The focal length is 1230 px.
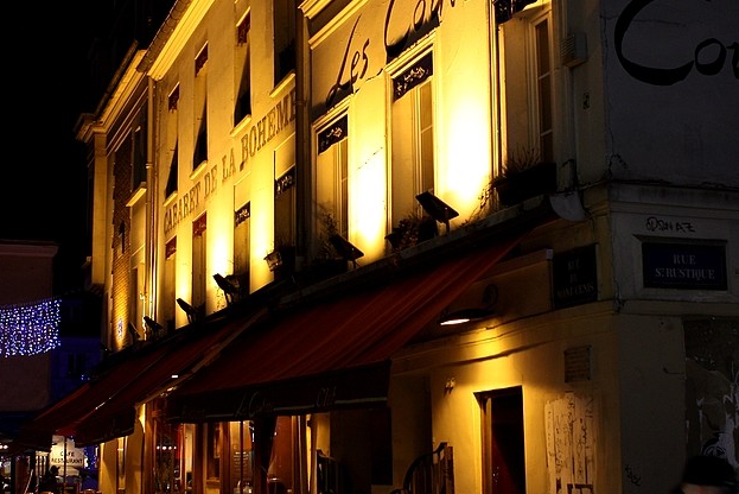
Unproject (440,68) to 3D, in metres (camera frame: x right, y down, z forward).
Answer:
(0.74, -1.86, 12.84)

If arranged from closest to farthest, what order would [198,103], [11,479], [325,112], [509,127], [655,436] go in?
[655,436] → [509,127] → [325,112] → [198,103] → [11,479]

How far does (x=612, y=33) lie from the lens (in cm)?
992

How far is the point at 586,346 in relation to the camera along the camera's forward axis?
984 cm

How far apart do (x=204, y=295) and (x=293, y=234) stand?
6051 millimetres

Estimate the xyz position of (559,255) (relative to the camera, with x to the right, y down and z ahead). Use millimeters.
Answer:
(1578, 74, 10268)

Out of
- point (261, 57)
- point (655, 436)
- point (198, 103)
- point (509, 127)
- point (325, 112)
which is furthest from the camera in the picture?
point (198, 103)

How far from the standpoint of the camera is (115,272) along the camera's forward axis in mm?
32927

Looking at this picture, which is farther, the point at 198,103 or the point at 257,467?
the point at 198,103

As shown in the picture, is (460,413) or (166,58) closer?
(460,413)

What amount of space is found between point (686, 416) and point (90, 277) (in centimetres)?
2897

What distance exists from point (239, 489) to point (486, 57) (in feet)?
33.9

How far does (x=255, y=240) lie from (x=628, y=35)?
10.7 m

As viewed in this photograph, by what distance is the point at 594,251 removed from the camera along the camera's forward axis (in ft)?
31.9

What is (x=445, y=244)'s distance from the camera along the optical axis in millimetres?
11845

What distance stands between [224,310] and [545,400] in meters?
10.1

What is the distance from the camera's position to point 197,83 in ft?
79.6

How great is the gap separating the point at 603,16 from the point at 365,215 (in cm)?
558

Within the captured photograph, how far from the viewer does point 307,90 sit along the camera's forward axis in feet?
55.9

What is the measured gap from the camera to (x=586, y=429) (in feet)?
32.2

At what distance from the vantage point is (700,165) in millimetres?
9973

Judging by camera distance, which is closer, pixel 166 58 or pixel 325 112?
pixel 325 112

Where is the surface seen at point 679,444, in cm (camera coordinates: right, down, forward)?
(236, 151, 944)
